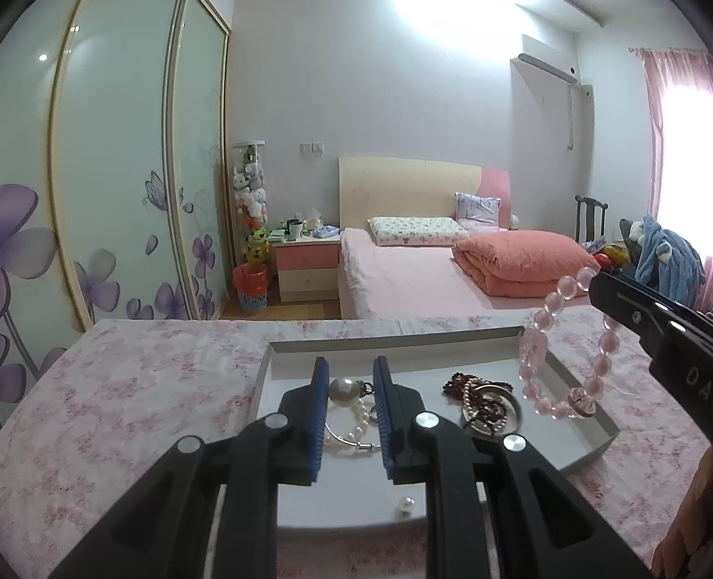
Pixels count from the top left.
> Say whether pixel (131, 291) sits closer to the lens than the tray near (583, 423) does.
No.
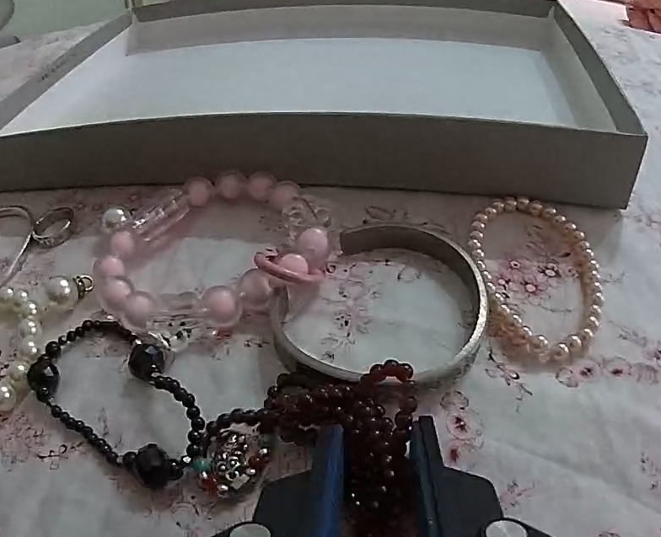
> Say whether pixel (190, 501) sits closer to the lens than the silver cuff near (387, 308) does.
Yes.
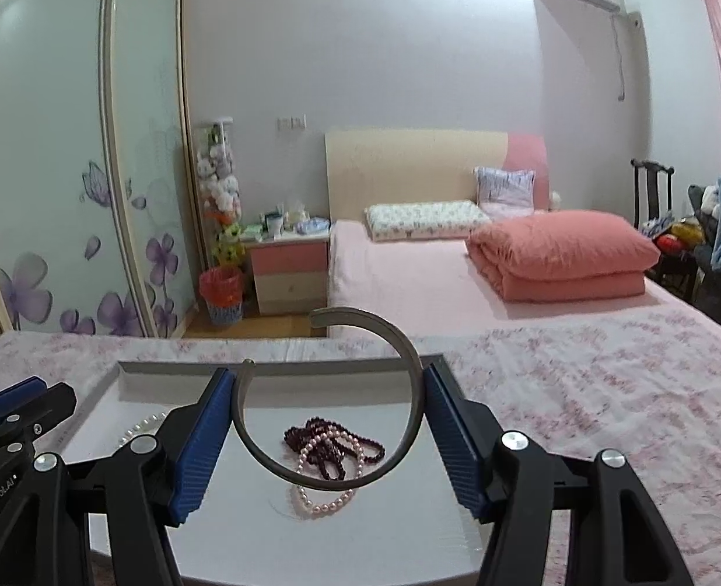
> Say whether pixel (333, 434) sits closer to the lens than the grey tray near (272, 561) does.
No.
